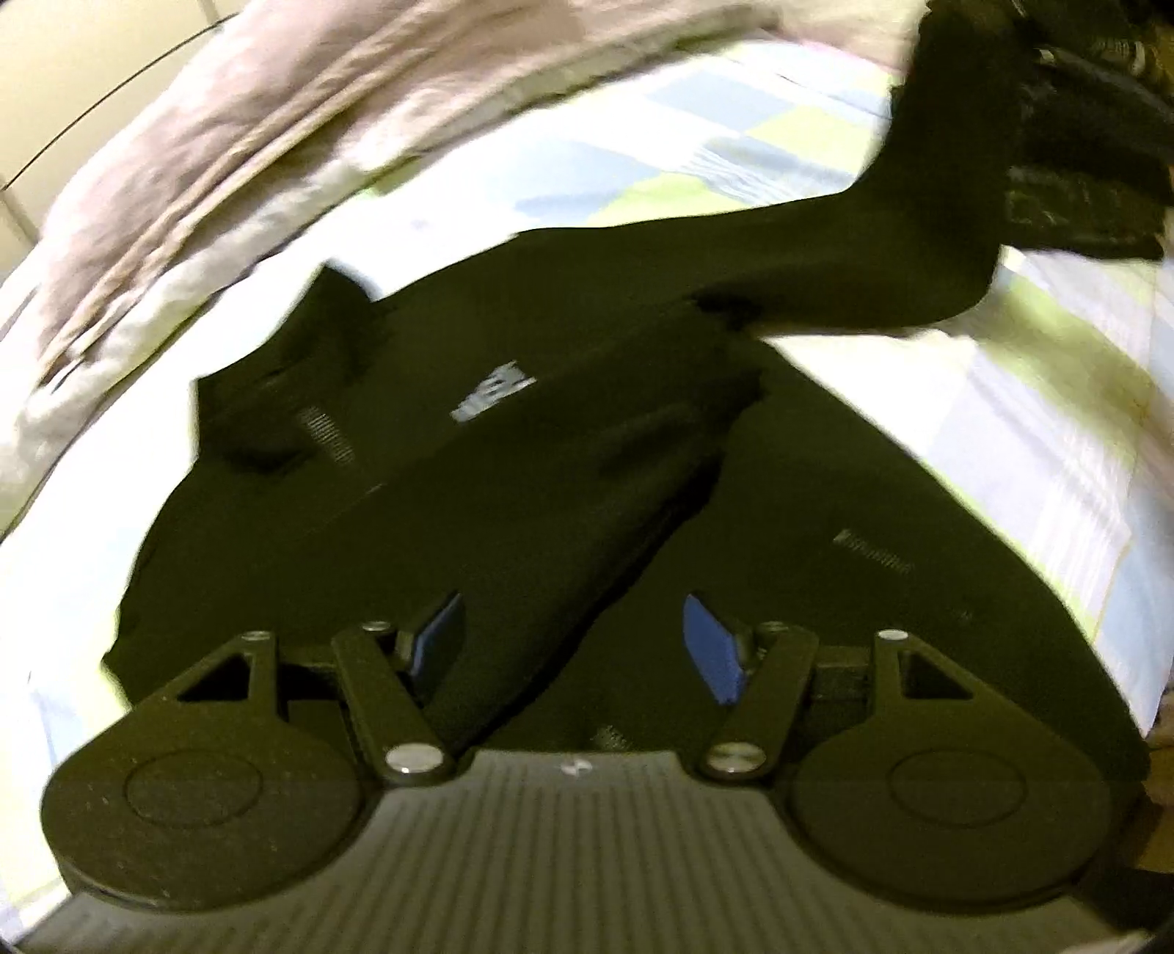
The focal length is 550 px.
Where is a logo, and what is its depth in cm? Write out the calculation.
Position in the image: (507, 379)
Edge pixels: (450, 412), (521, 372)
Size in pixels = sqrt((521 - 450)^2 + (412 - 372)^2) = 81 px
Physical size: about 5.1 cm
Distance = focal length * physical size / size in pixels = 550 * 5.1 / 81 = 34.6 cm
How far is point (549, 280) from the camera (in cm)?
37.7
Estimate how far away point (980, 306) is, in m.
0.36
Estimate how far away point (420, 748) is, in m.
0.07
